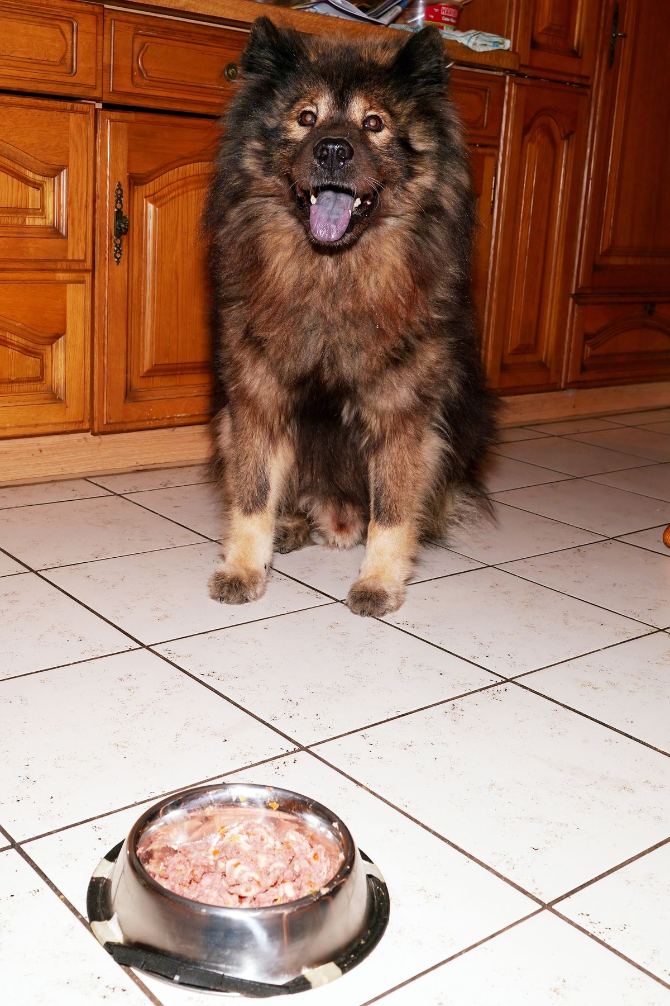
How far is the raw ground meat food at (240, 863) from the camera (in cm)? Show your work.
Edges: (137, 856), (344, 856)
Real size ≈ 24.9 cm
Size in pixels = 344 - 137 = 207 px
Focal length ≈ 980 px
Depth = focal length × real size / size in pixels = 980 × 24.9 / 207 = 117.9 cm
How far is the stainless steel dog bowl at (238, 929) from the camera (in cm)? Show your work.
Edges: (87, 893), (388, 893)
Real size ≈ 33.1 cm
Size in pixels = 388 - 87 = 301 px
Depth = focal length × real size / size in pixels = 980 × 33.1 / 301 = 107.8 cm
